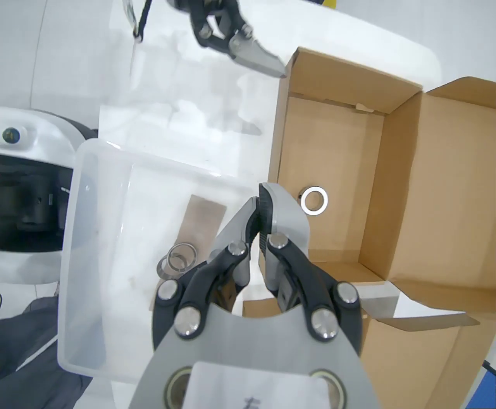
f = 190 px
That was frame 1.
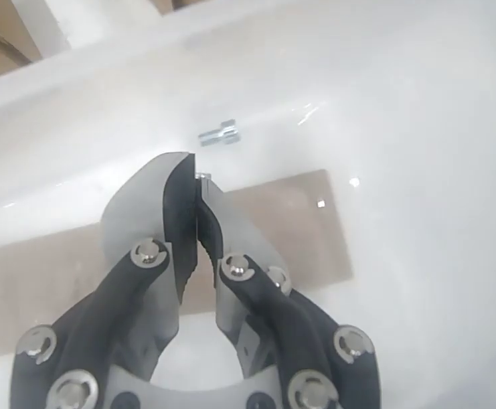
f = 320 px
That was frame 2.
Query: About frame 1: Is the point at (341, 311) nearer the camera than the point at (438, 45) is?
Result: Yes
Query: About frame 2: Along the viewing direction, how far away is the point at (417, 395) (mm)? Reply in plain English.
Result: The estimated depth of the point at (417, 395) from the camera is 189 millimetres.
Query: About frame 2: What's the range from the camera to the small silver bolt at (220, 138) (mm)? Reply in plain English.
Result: The camera sees the small silver bolt at (220, 138) at a depth of 179 millimetres.
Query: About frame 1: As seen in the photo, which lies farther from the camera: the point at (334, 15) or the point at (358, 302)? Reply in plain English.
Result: Of the point at (334, 15) and the point at (358, 302), the more remote from the camera is the point at (334, 15).
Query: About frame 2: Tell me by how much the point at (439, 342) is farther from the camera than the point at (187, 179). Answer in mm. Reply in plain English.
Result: Along the optical axis, the point at (439, 342) is offset behind the point at (187, 179) by 70 millimetres.
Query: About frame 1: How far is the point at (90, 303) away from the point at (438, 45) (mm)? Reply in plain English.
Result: The point at (438, 45) lies at a distance from the point at (90, 303) of about 2064 millimetres.
